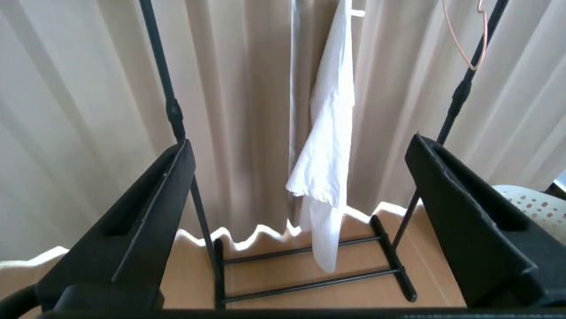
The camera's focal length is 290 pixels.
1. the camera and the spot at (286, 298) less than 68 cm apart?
no
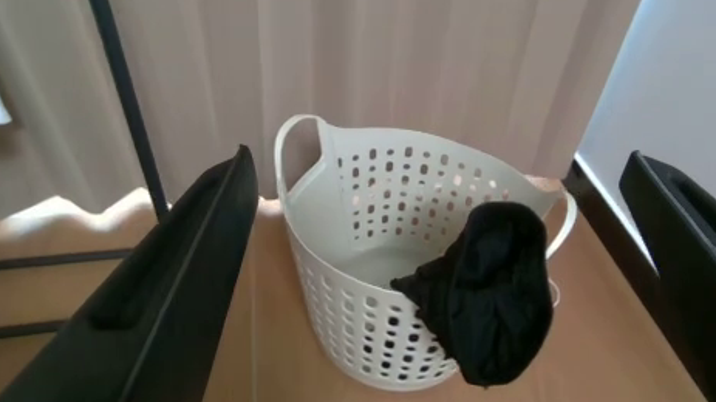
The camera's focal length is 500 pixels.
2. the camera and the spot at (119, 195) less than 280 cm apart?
yes
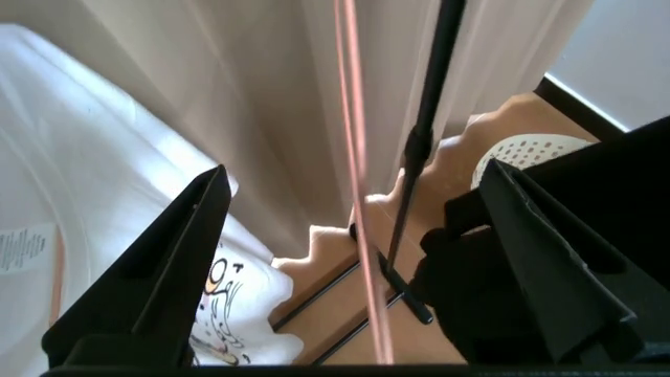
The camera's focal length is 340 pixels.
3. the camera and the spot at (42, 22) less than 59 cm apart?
yes
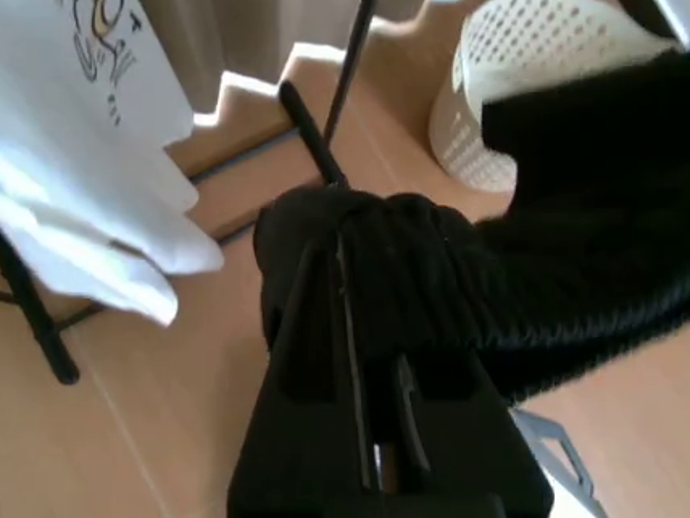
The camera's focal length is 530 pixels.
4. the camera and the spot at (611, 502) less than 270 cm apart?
yes
